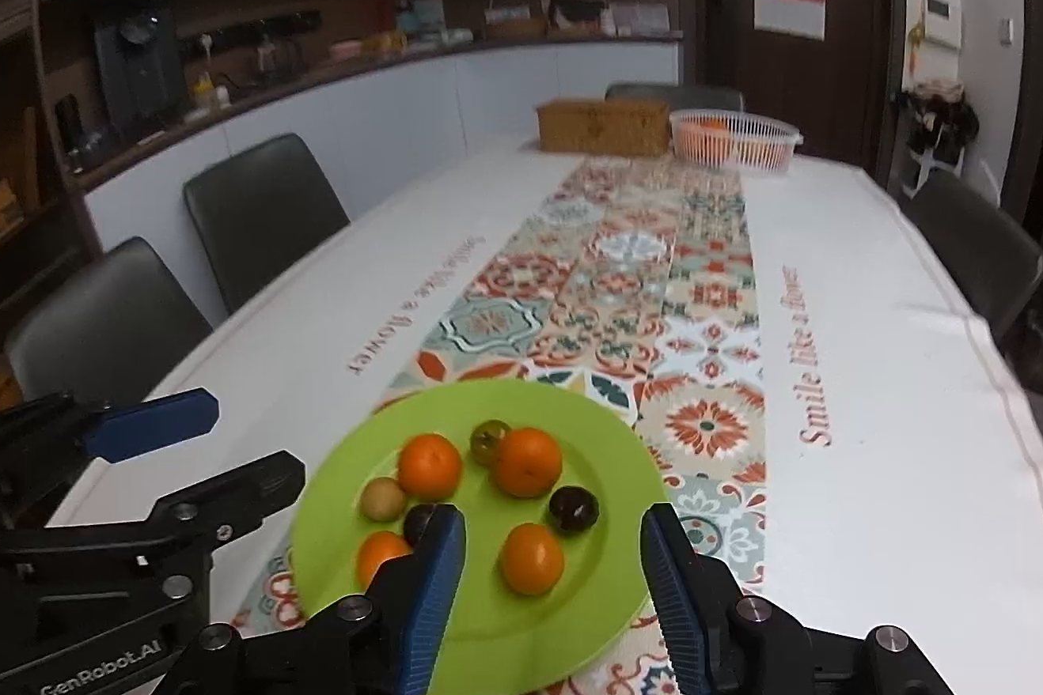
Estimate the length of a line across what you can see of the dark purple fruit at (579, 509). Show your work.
True span ≈ 2.7 cm
Edges: (548, 509), (598, 509)
Apparent span = 598 - 548 = 50 px
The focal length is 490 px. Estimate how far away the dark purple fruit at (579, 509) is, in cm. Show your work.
Depth = focal length × true span / apparent span = 490 × 2.7 / 50 = 26.5 cm
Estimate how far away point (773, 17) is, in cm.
152.0
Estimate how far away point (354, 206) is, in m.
1.315
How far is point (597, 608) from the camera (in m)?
0.218
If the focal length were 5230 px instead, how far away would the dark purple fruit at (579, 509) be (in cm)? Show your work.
Depth = focal length × true span / apparent span = 5230 × 2.7 / 50 = 282.4 cm
